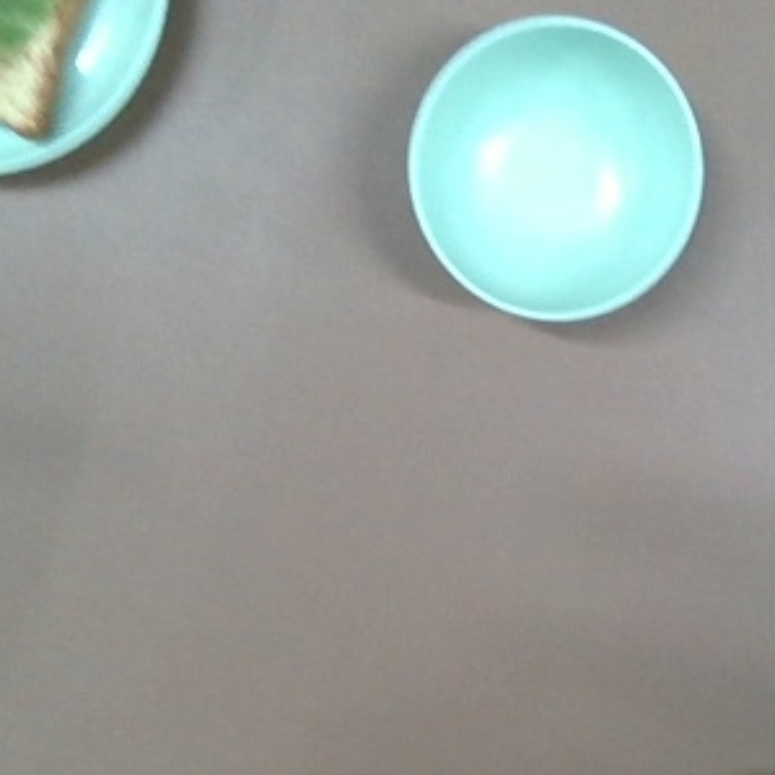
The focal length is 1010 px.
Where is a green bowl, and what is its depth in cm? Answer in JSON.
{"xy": [558, 154], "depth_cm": 50.4}
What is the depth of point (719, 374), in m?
0.54
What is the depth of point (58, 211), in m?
0.51
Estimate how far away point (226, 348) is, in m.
0.52
